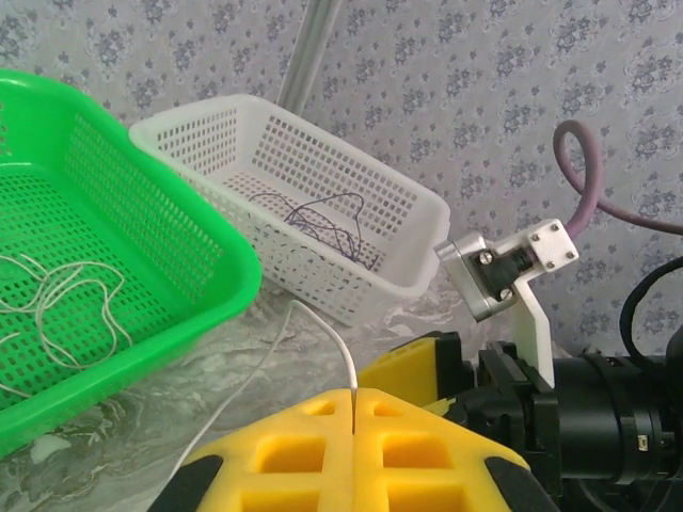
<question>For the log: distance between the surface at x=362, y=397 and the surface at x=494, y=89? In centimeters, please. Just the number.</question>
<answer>68.6</answer>
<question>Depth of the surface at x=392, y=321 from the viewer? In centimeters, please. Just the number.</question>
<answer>52.4</answer>
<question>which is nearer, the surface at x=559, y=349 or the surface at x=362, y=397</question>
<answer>surface at x=362, y=397</answer>
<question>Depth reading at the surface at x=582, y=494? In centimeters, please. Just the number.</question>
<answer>39.1</answer>
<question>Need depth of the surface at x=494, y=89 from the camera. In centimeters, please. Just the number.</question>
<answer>66.0</answer>
